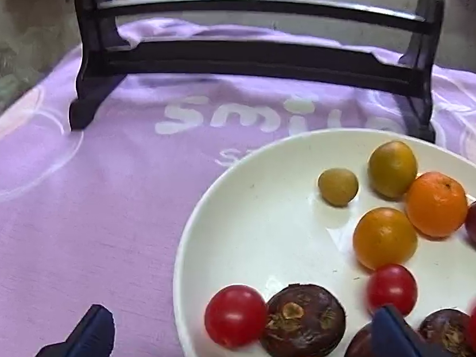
Operator: If the picture were reflected across its vertical centre line, is the olive-yellow fruit at [337, 186] then to the right or left of the red tomato at [235, 313]?
Robot: left
Operator: A person stands across from the camera looking straight at it. To that person, is the red tomato at [235, 313] on the right or left side of the olive-yellow fruit at [337, 186]?
Robot: right
Operator: In a coordinate system for this image where y increases upward, would the olive-yellow fruit at [337, 186] get a lower y value than the red tomato at [235, 313]?
Robot: no
